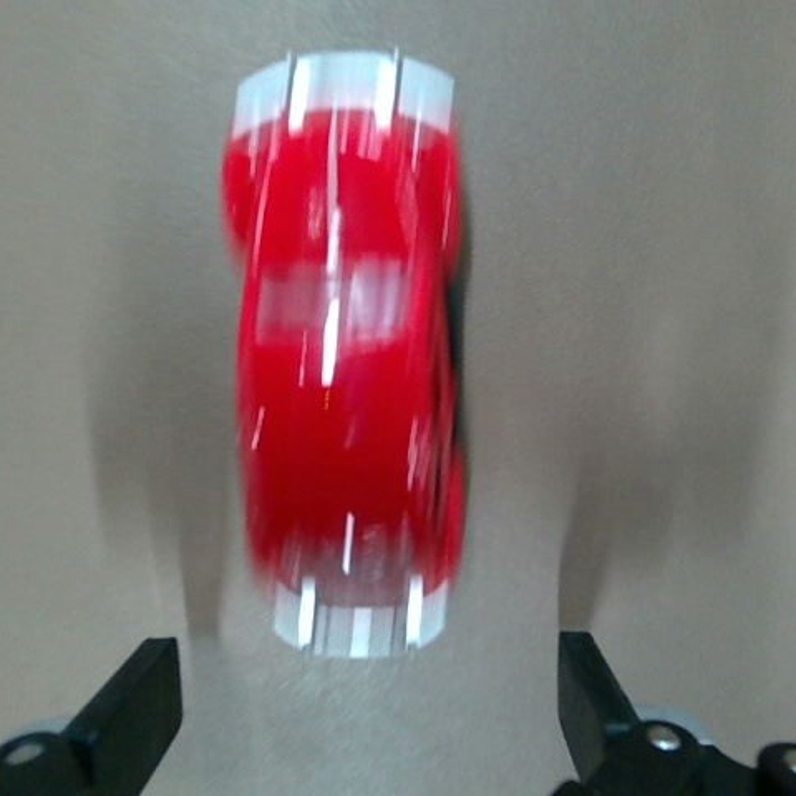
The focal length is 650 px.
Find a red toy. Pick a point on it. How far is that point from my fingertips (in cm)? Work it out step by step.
Where the fingertips would meet: pixel (372, 648), depth ≈ 16.4 cm
Red toy: pixel (344, 158), depth ≈ 11.5 cm
Forward = object depth - fingertip depth = 11.5 - 16.4 = -4.9 cm
Right of the fingertips ≈ -0.2 cm
Down from the fingertips ≈ -10.6 cm
Straight-line distance = √(forward² + right² + down²) = √((-4.9)² + (-0.2)² + (-10.6)²) = 11.7 cm
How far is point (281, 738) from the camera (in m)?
0.157
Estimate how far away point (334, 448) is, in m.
0.120
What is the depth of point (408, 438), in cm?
12.1
